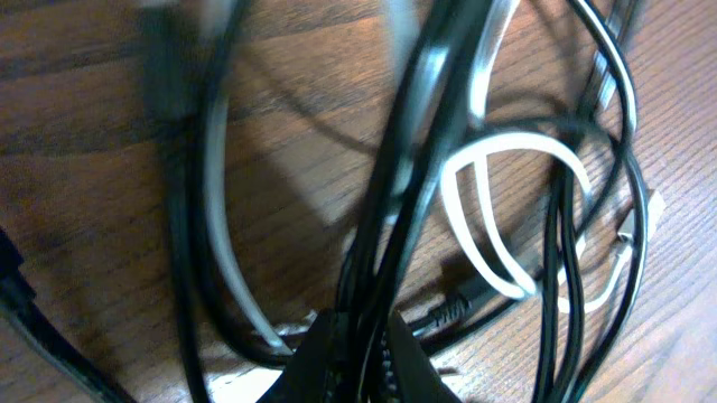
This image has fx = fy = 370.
Query: Tell me which of the point at 662,302 and the point at 111,20 sits nearer to the lens.
Result: the point at 111,20
Query: What's the distance from my viewpoint to the point at 347,217? A rough figure will do. Write numbers in words.
Result: ten centimetres
Query: Give me the depth of the point at 19,309. A rough figure will do. Write numbers in words.
Result: seven centimetres
Query: how far away is the point at 515,299 from the camera in this shot
A rough figure will do. Write numbers in words.
Result: fourteen centimetres
